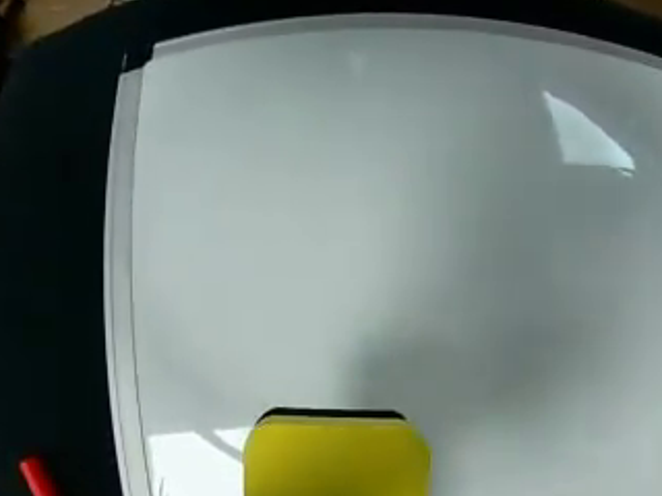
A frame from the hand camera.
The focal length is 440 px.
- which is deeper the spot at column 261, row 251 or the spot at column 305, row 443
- Checking the spot at column 261, row 251 against the spot at column 305, row 443, the farther from the camera turns out to be the spot at column 261, row 251.
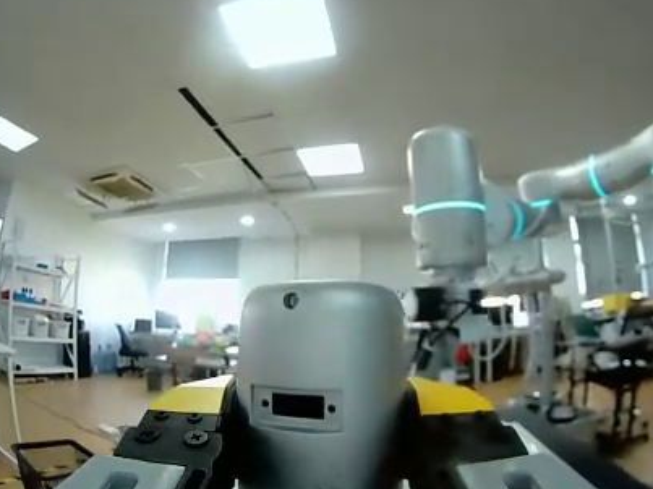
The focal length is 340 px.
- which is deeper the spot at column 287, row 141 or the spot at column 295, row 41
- Checking the spot at column 287, row 141 against the spot at column 295, row 41, the farther from the camera turns out to be the spot at column 287, row 141.
